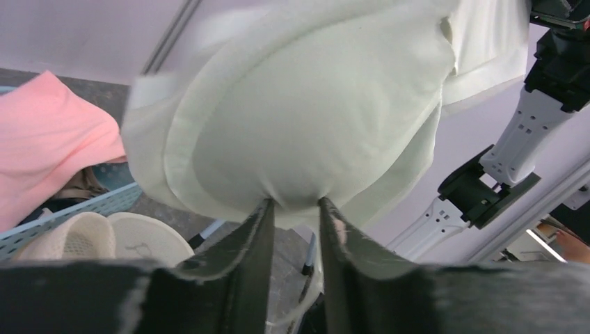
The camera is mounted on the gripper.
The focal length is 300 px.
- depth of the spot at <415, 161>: 15.9 cm
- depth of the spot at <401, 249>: 50.5 cm
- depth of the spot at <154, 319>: 3.3 cm
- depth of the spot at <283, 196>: 13.6 cm
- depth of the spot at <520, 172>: 43.3 cm
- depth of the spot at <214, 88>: 10.7 cm
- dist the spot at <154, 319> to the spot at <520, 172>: 52.4 cm
